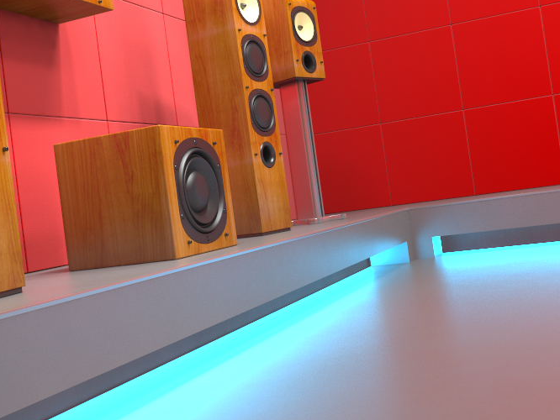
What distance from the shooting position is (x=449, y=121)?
4268 millimetres

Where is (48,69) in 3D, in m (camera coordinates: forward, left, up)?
(2.54, 0.78, 0.48)

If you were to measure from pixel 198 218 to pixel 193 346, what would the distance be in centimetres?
35

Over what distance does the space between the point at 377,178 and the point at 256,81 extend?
5.98ft

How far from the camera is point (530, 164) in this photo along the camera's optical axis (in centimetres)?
411

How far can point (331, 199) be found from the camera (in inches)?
181

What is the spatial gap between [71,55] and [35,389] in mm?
1690

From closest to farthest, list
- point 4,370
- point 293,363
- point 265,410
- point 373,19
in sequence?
point 4,370 < point 265,410 < point 293,363 < point 373,19

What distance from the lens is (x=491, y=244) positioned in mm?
3639

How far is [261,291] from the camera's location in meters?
2.02

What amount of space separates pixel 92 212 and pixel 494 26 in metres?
2.88

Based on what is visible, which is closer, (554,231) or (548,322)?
(548,322)

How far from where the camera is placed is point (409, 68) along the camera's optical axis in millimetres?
4342

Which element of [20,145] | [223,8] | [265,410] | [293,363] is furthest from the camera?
[223,8]

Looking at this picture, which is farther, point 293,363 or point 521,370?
point 293,363

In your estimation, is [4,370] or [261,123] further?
[261,123]

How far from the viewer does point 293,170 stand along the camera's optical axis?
3.36 metres

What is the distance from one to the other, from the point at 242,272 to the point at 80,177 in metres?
0.54

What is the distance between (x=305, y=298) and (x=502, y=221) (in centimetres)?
118

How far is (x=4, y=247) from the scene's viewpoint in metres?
1.54

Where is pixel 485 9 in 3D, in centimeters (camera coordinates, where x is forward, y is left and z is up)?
(415, -117, 114)

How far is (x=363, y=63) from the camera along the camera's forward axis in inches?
175

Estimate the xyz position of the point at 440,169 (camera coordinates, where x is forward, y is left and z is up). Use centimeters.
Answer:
(431, -94, 24)
